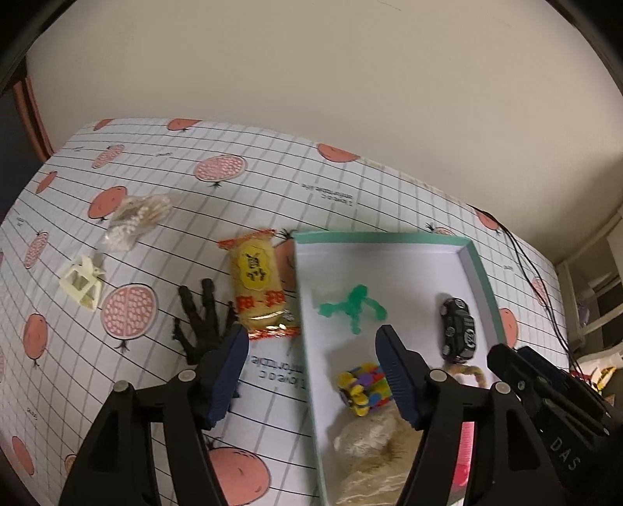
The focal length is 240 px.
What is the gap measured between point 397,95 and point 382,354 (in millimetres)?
365

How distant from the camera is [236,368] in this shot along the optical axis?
9.3cm

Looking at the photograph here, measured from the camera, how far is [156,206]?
0.217 m

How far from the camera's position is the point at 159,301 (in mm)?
194

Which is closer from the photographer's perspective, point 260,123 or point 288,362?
point 288,362

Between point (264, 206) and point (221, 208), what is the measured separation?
0.050 m

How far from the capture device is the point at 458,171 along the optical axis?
13.69 inches

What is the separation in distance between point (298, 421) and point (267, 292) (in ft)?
0.368

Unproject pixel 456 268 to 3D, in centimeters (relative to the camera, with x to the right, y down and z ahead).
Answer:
(18.6, 0.1, 26.5)

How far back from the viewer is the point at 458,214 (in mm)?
324

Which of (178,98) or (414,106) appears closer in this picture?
(414,106)

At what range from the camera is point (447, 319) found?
0.217m

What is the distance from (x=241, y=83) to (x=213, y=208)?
25.3cm

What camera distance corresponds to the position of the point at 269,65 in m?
0.280

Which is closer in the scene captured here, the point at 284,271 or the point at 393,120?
the point at 284,271

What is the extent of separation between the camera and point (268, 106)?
333 millimetres

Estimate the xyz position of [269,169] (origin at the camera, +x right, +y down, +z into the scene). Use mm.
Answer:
(-54, -130, 297)

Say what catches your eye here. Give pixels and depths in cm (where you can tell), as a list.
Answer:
- multicoloured block toy (364, 383): 15.5 cm
- black hand-shaped clip (206, 332): 17.0 cm
- yellow snack pack (259, 288): 19.1 cm
- black toy car (460, 327): 19.9 cm
- cream clip (82, 282)
